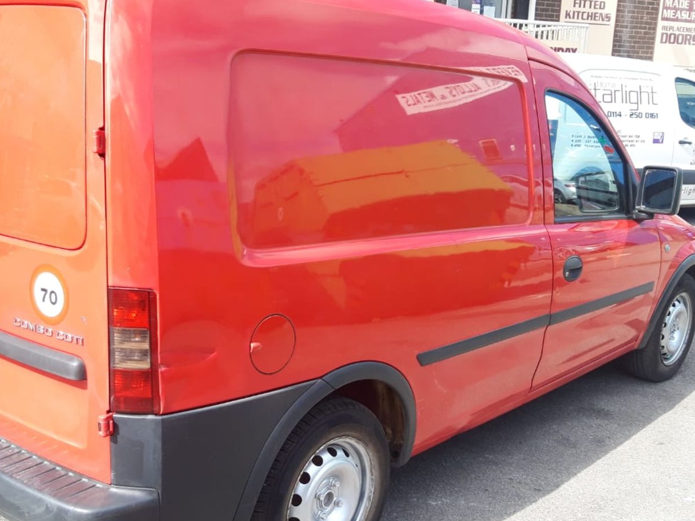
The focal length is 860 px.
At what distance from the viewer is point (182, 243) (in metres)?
2.31

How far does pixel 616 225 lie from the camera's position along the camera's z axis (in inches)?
171

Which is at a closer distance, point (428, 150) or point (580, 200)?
point (428, 150)

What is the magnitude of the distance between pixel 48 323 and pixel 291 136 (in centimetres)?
91

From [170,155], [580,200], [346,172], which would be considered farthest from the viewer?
[580,200]

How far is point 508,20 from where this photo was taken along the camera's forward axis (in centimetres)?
1360

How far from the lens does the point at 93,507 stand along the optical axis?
7.64 ft

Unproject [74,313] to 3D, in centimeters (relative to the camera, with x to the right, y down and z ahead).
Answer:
(-78, 15, 241)

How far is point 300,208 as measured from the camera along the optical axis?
2634 mm

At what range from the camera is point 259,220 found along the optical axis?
2.52 metres

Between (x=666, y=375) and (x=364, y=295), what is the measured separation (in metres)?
3.17

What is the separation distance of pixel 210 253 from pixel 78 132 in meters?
0.49

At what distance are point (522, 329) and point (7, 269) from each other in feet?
6.99

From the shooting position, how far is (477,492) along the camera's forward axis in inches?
149

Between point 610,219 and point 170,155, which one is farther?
point 610,219

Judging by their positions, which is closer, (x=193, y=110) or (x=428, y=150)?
(x=193, y=110)

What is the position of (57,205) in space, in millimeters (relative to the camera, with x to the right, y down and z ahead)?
(-817, -156, 2401)

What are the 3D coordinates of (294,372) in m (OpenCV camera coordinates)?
(-0.16, 0.35, 2.65)

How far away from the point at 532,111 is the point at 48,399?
228 cm

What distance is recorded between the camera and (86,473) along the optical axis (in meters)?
2.46

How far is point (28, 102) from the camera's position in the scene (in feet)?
8.05

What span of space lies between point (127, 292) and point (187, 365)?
263 mm

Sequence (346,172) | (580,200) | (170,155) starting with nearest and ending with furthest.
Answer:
(170,155)
(346,172)
(580,200)
